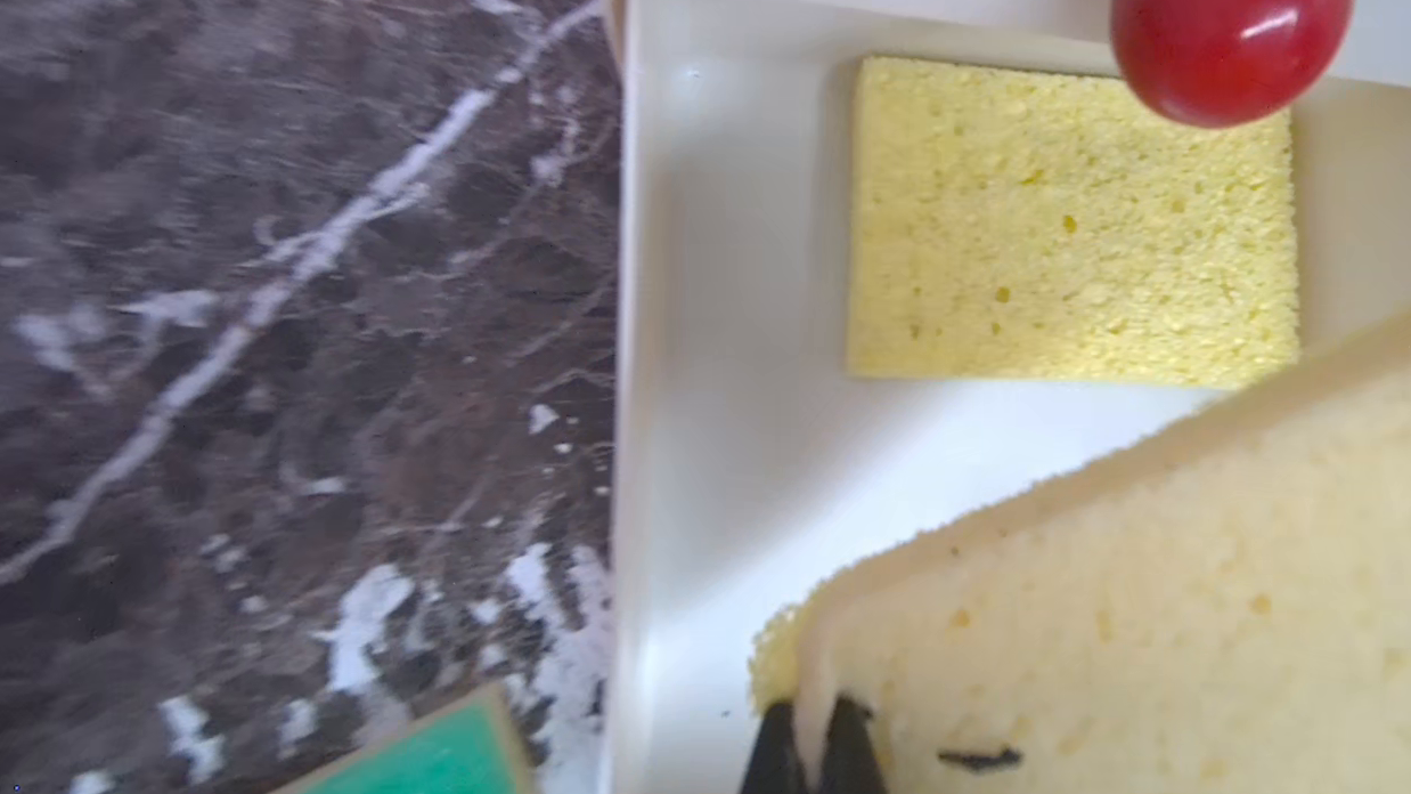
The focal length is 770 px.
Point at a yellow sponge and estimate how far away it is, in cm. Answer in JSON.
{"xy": [1075, 240], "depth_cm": 20.0}
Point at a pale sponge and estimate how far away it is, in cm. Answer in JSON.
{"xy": [1332, 701], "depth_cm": 8.5}
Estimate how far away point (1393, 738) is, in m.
0.084
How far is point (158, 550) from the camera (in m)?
0.186
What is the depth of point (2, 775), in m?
0.177
